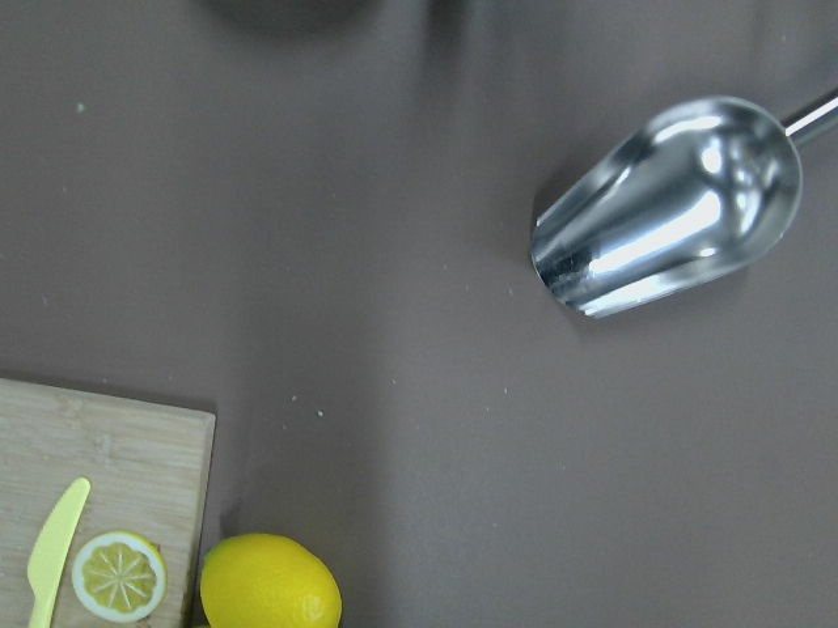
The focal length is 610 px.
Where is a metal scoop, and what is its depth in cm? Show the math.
Pixel: (671, 242)
Opposite edges: (663, 113), (719, 275)
Size in the image = √((719 − 663)² + (275 − 113)²) = 171 px
True size ≈ 9.1 cm
Distance from the camera = focal length × true size ÷ size in the image = 610 × 9.1 ÷ 171 = 32.5 cm
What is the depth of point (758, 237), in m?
0.312
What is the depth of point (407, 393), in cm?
37.4
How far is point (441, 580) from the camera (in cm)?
38.2
